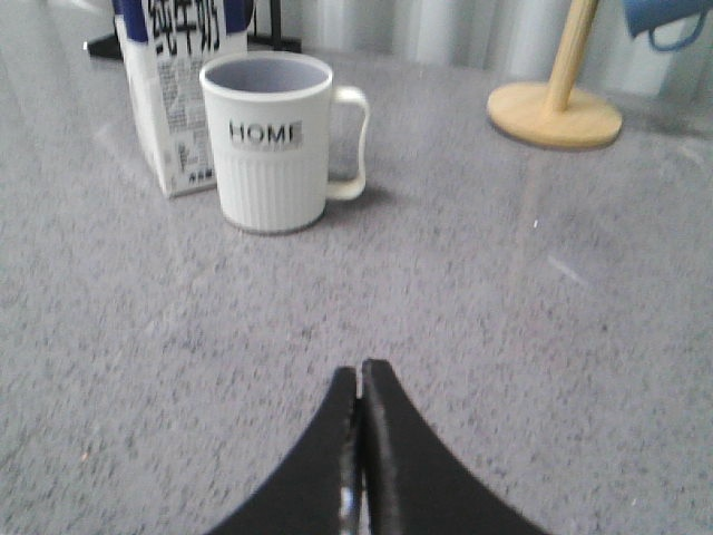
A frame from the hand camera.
* **the milk at (179, 94) distance from the cup at (273, 146):** 87 mm
* **lens-to-spot at pixel (412, 207) distance:** 400 mm
* **the milk at (179, 94) observed depth:** 358 mm
* **distance the spot at pixel (329, 400) to the spot at pixel (308, 412):** 160 mm
* **which farther the spot at pixel (650, 101) or the cup at (273, 146):** the spot at pixel (650, 101)
* **the spot at pixel (589, 297) depth from viewpoint:** 322 mm
* **how much farther the spot at pixel (546, 100) is than the spot at pixel (308, 412):** 260 mm
* **the spot at pixel (329, 400) camera depth:** 97 mm
